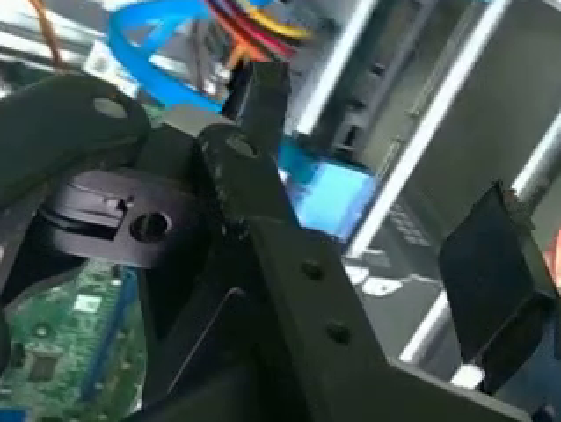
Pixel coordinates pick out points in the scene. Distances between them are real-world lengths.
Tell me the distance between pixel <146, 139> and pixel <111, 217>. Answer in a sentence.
The 3D distance between pixel <146, 139> and pixel <111, 217> comes to 13 mm.

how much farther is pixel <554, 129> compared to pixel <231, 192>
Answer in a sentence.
Taking pixel <231, 192> as the reference, pixel <554, 129> is farther away by 131 mm.

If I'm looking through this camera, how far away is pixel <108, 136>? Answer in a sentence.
From where the picture was taken, pixel <108, 136> is about 99 mm away.

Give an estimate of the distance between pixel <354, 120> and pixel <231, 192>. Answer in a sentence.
The actual distance between pixel <354, 120> and pixel <231, 192> is close to 129 mm.

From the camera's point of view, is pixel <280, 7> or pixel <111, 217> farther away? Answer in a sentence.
Looking at pixel <111, 217> and pixel <280, 7>, the one further back is pixel <280, 7>.

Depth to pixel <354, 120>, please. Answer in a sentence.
Pixel <354, 120> appears at a camera distance of 223 mm.

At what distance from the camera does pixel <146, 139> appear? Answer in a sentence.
The camera sees pixel <146, 139> at a depth of 107 mm.

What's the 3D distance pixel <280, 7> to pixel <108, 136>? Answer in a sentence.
The segment joining pixel <280, 7> and pixel <108, 136> has a length of 175 mm.

